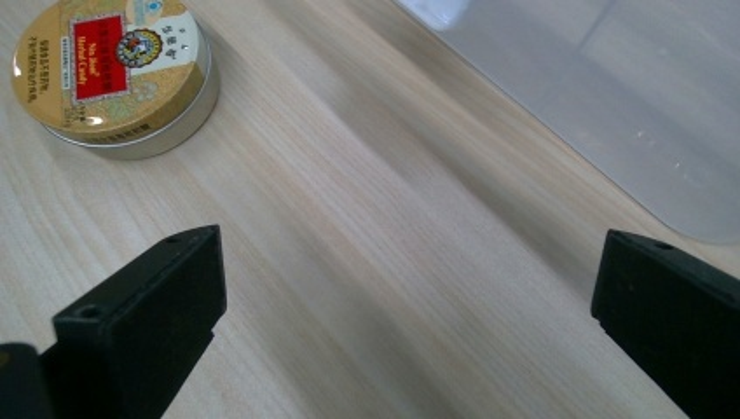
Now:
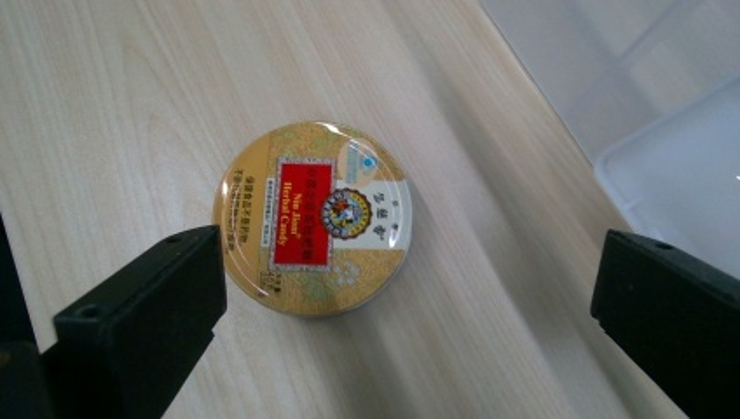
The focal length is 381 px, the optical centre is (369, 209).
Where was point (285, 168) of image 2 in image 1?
[77, 27]
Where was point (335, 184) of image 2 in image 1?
[126, 28]
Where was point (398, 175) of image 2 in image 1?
[182, 9]
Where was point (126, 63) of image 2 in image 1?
out of view
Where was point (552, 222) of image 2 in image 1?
[352, 38]
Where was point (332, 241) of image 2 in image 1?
[129, 71]
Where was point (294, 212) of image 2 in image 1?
[90, 57]
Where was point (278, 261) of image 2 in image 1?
[80, 97]
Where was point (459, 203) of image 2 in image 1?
[267, 44]
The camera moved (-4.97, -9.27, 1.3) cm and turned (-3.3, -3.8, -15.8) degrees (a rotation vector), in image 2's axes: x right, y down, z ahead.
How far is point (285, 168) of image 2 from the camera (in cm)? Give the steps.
In image 1: (77, 27)
Lens distortion: small
With the camera's turn undone = (77, 27) rotated by (3.3, 3.8, 15.8) degrees = (168, -62)
Parallax in y = -62 − 168 = -230 px
Pixels from centre = -62 − 209 = -271 px
Depth = (focal length × move down − pixels from centre × move ahead) / parallax = (381 × (-9.27) − (-271) × 1.3) / (-230) = (-3531.87 − (-352.3)) / (-230) = -3179.57 / (-230) = 13.8 cm
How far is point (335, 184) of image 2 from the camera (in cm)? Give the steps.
In image 1: (126, 28)
Lens distortion: small
With the camera's turn undone = (126, 28) rotated by (3.3, 3.8, 15.8) degrees = (213, -49)
Parallax in y = -49 − 184 = -233 px
Pixels from centre = -49 − 209 = -258 px
Depth = (focal length × move down − pixels from centre × move ahead) / parallax = (381 × (-9.27) − (-258) × 1.3) / (-233) = (-3531.87 − (-335.4)) / (-233) = -3196.47 / (-233) = 13.7 cm
